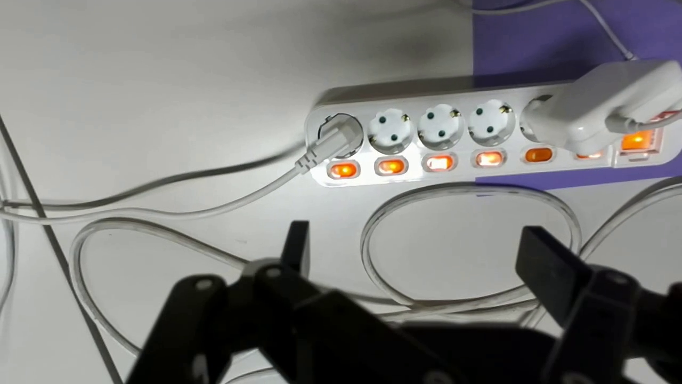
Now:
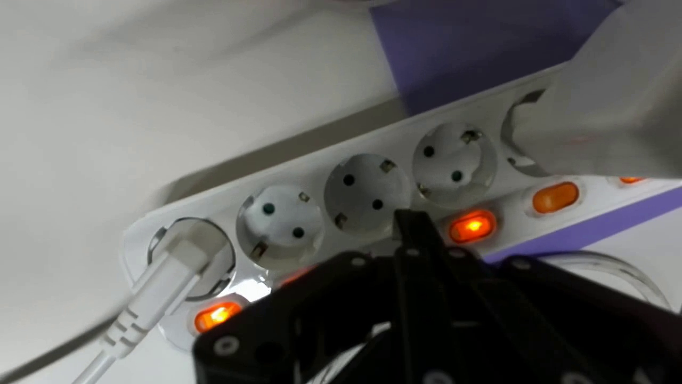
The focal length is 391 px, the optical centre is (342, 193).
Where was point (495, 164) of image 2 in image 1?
[513, 128]
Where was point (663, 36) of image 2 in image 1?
[604, 92]
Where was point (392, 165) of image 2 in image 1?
[458, 114]
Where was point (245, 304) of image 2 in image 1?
[358, 168]
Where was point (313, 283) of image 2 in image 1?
on the gripper
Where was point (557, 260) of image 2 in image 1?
[527, 191]
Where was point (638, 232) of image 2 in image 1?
[581, 190]
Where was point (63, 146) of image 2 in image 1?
[272, 52]
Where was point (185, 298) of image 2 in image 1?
[336, 155]
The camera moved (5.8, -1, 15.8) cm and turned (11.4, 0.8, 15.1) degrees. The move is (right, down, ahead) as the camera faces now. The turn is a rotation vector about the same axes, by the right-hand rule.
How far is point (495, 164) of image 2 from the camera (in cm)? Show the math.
In image 1: (513, 128)
Lens distortion: small
Corrected for the turn = (513, 128) rotated by (-11.4, -0.8, -15.1) degrees = (491, 165)
Parallax in x = 491 - 495 = -4 px, too small to triangulate
Estimated depth ≈ 17.7 cm
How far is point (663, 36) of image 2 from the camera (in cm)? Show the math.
In image 1: (604, 92)
Lens distortion: small
Corrected for the turn = (604, 92) rotated by (-11.4, -0.8, -15.1) degrees = (561, 112)
Parallax in x = 561 - 663 = -102 px
Pixels from centre = 561 - 342 = 219 px
Depth = (focal length * move right - pixels from centre * move ahead) / parallax = (391 * 5.8 - 219 * 15.8) / (-102) = (2267.8 - 3460.2) / (-102) = -1192.4 / (-102) = 11.7 cm
